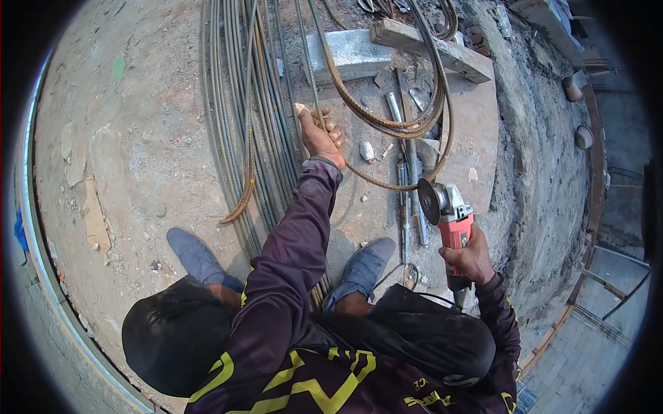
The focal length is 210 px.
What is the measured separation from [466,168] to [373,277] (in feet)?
1.382

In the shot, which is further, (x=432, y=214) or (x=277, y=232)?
(x=432, y=214)

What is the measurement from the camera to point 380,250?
0.569 m

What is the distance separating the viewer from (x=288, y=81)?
42.8cm

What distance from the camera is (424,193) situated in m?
0.351

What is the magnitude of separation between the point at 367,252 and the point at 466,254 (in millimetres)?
297

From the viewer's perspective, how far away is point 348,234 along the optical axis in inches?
23.06

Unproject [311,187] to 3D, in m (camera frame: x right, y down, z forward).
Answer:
(-0.037, -0.040, 0.334)

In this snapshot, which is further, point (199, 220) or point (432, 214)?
point (199, 220)

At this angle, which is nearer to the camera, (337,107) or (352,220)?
(337,107)

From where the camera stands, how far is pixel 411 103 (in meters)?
0.534

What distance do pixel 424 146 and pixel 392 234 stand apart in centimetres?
27.6

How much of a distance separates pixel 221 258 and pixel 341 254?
338 mm

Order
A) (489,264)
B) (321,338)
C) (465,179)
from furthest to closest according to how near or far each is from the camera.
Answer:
(465,179)
(321,338)
(489,264)

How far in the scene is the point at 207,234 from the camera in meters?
0.488

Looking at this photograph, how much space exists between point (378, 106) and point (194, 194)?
0.537 m

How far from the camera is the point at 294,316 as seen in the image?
10.83 inches

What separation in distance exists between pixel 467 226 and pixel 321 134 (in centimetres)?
30.3

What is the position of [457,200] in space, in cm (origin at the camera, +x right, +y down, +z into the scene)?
(20.9, -2.0, 31.9)

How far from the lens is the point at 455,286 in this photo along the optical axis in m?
0.372

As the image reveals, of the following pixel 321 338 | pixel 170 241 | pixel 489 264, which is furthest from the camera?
pixel 170 241

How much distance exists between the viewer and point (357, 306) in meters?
0.496

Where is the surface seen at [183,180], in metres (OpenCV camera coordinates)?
(-0.388, -0.083, 0.442)
